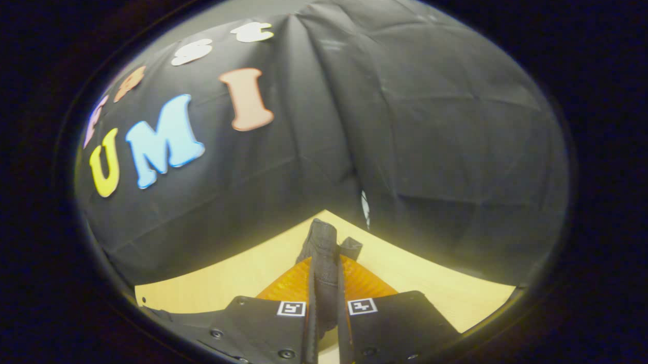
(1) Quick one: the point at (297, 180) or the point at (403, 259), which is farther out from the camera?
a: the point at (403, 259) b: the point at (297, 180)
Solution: b
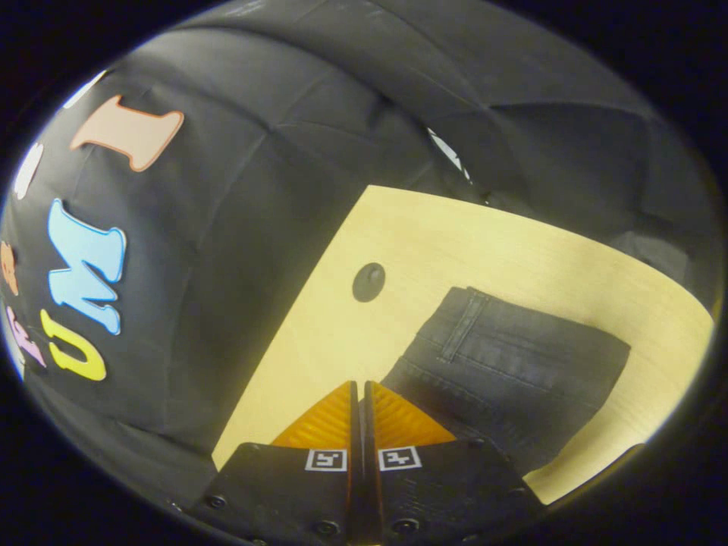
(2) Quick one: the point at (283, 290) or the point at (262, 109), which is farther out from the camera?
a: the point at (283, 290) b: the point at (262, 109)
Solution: a
